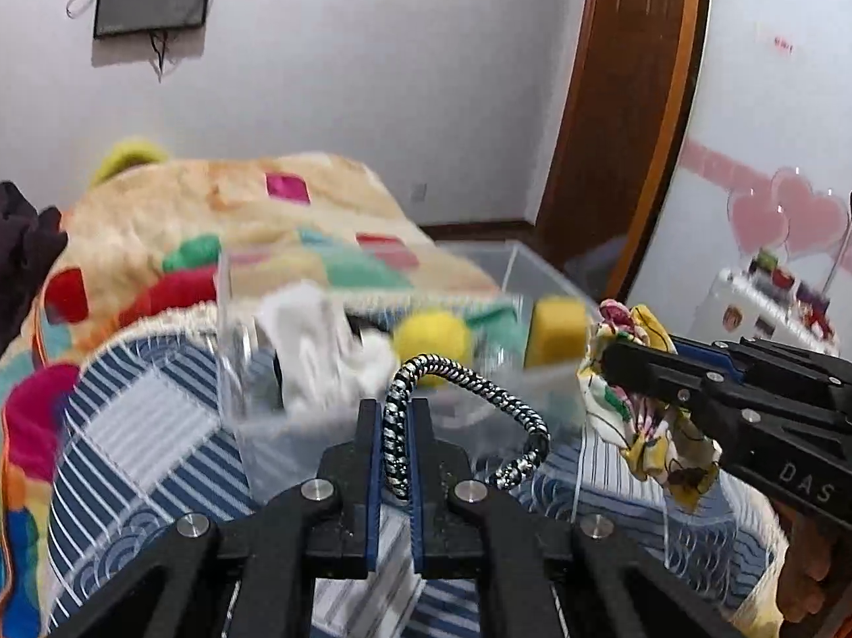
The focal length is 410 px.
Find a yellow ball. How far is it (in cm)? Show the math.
Position in the image: (432, 335)
Edges: (393, 335), (472, 337)
Apparent size = sqrt((472 - 393)^2 + (337 - 335)^2) = 79 px
Actual size: about 4.6 cm
Depth = focal length * actual size / apparent size = 410 * 4.6 / 79 = 23.9 cm
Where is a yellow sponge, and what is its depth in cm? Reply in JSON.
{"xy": [558, 325], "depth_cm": 22.3}
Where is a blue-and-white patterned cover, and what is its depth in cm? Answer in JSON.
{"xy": [133, 444], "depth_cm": 19.5}
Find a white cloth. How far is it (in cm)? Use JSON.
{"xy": [311, 325], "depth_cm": 21.7}
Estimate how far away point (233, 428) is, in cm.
14.5
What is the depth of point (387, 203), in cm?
85.4
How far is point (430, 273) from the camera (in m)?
0.366
